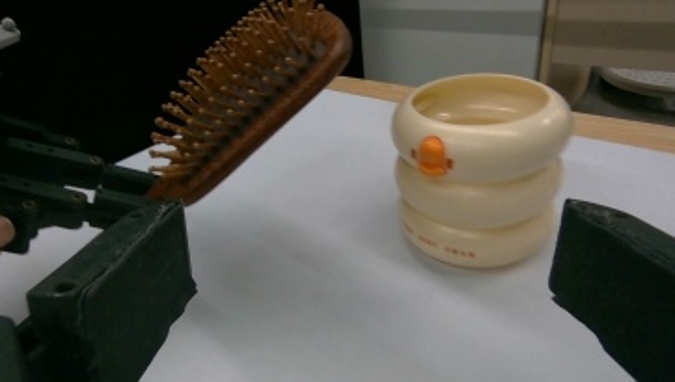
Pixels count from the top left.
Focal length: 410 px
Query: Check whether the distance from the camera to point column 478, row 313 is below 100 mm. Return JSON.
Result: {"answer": false}
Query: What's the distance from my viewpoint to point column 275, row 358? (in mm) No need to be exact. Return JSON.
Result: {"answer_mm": 226}
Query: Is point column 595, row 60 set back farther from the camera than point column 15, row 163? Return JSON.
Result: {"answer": true}
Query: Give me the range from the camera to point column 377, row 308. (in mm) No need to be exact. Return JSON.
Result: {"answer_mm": 246}
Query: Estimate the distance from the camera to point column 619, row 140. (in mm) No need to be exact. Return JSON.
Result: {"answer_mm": 390}
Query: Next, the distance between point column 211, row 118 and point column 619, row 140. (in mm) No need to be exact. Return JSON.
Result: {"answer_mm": 382}
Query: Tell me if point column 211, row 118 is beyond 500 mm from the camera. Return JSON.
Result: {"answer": false}
